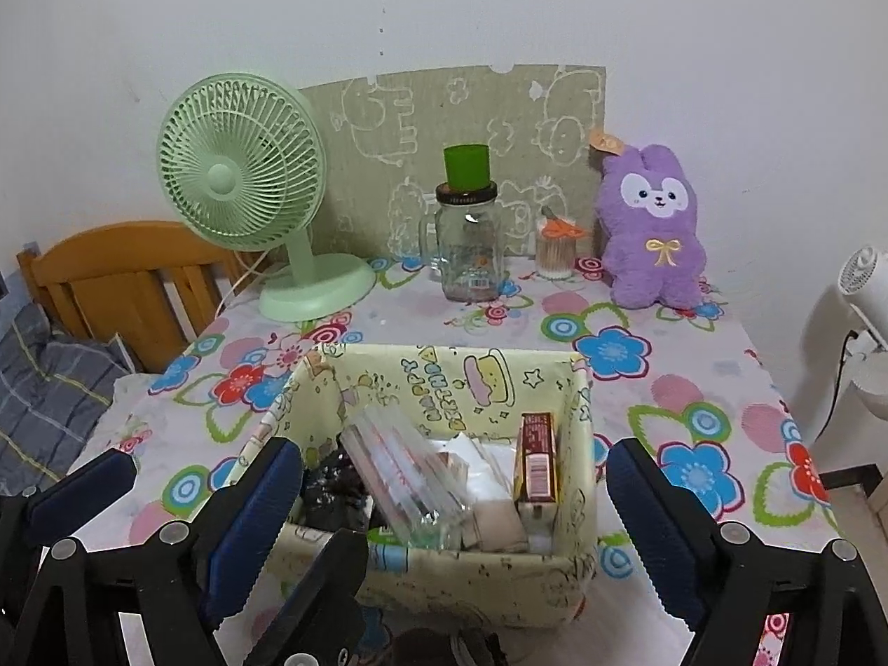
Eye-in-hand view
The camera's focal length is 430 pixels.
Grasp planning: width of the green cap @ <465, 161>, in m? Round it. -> ~0.05 m.
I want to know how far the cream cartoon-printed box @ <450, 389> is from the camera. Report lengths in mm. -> ~300 mm.
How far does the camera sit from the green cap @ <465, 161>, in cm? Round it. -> ~45 cm.
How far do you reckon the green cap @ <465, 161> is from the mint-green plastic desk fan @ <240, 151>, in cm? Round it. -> ~24 cm.
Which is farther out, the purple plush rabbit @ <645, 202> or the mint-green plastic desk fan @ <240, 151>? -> The purple plush rabbit.
